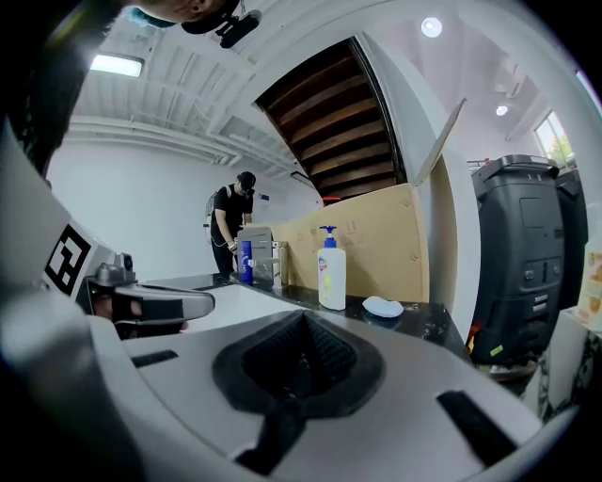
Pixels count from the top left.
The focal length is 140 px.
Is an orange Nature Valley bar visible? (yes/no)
No.

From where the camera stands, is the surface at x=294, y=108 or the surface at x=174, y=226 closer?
The surface at x=294, y=108.

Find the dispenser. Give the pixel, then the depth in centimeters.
x=329, y=274, 32.2 centimetres

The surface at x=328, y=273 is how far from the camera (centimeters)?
32.4 centimetres.

